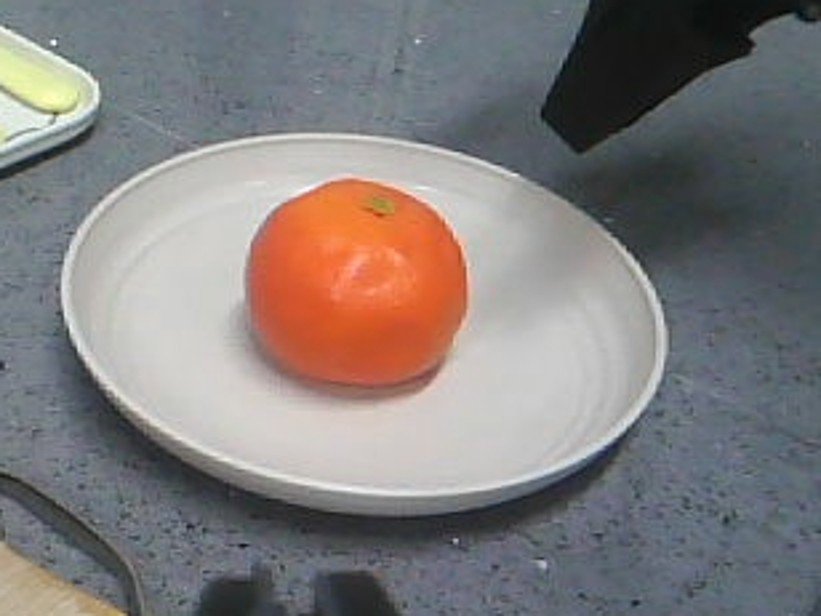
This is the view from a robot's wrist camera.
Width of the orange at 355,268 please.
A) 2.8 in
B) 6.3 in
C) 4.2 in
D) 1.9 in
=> A
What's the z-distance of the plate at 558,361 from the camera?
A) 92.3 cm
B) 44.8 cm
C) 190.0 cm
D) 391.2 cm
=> B
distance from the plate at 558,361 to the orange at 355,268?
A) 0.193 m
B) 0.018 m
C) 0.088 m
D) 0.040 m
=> C
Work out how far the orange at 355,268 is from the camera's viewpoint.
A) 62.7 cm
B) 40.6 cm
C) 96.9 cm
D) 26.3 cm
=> B
